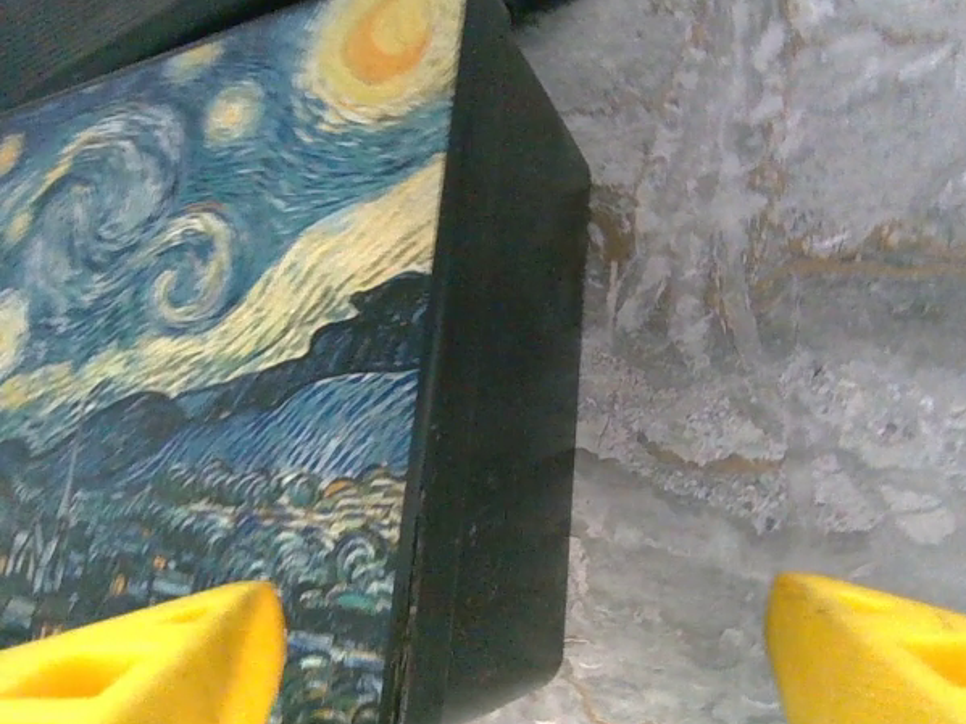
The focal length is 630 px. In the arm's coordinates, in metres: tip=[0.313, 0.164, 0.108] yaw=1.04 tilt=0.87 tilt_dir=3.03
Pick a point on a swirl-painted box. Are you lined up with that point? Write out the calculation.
Swirl-painted box: at (292, 241)
Spot straight below the gripper: (672, 597)
Gap right in the picture ~ -0.056 m
Gap up in the picture ~ 0.078 m
Picture right, in the arm's axes = (cos(yaw), sin(yaw)) = (cos(1.04), sin(1.04)) = (0.506, 0.862)
Picture up, in the arm's axes = (-sin(yaw), cos(yaw)) = (-0.862, 0.506)
Move = gap right * picture right + gap up * picture up = -0.056 * (0.506, 0.862) + 0.078 * (-0.862, 0.506) = (-0.096, -0.009) m
Target = tip + move = (0.313, 0.164) + (-0.096, -0.009) = (0.217, 0.155) m
Length of the move = sqrt((-0.096)**2 + (-0.009)**2) = 0.096 m
Lined up (within 0.02 m)? 0.096 >= 0.02, so no
